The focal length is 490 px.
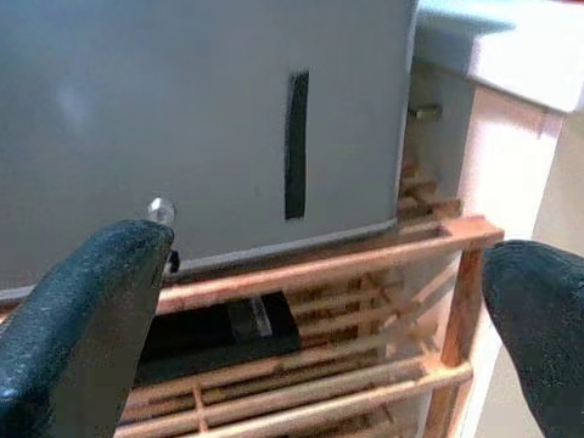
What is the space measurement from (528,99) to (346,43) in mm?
157

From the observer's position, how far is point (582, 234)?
0.431 metres

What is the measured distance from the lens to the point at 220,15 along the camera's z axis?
0.291 m

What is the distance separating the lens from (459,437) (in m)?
0.586

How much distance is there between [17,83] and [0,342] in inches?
10.24

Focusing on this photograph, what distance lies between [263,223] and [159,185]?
8.0 cm

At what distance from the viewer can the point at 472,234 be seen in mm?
427

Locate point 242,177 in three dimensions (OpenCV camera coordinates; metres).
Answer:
(-0.035, -0.030, 0.347)

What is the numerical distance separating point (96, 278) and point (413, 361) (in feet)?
1.632

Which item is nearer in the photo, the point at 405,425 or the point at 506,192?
the point at 506,192

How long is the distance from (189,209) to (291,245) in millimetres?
85

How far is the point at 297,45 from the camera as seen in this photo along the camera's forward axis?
31.3 centimetres

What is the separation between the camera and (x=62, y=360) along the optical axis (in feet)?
0.199

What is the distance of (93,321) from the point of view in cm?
6.7

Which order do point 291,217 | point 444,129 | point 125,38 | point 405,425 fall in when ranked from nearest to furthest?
point 125,38
point 291,217
point 444,129
point 405,425

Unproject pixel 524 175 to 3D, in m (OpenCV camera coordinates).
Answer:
(0.193, -0.036, 0.408)

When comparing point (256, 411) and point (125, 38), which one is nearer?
point (125, 38)

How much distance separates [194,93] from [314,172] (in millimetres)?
105

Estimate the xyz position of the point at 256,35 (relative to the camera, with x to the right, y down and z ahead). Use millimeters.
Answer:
(-22, -114, 303)

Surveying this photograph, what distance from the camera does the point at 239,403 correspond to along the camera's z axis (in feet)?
1.481

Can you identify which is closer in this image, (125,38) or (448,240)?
(125,38)

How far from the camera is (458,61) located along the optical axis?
17.07 inches

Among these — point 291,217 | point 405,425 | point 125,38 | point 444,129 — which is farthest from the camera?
point 405,425
